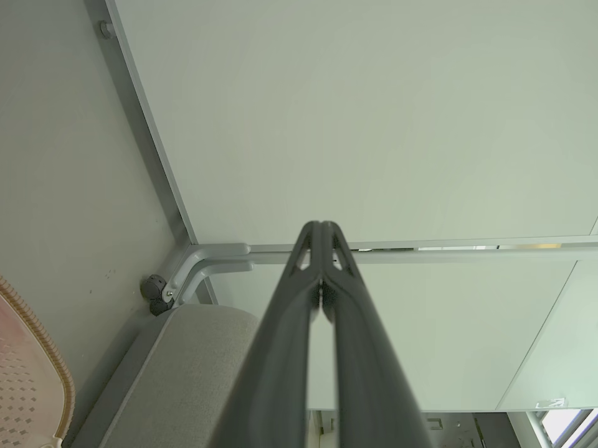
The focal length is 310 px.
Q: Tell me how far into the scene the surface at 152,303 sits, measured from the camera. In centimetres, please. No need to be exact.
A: roughly 83 centimetres
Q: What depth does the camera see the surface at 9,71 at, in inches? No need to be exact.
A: roughly 19 inches
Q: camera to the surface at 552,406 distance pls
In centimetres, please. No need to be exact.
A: roughly 128 centimetres
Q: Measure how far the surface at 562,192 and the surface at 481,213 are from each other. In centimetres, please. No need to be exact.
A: roughly 20 centimetres
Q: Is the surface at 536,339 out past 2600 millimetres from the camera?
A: no
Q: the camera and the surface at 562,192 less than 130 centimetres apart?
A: yes
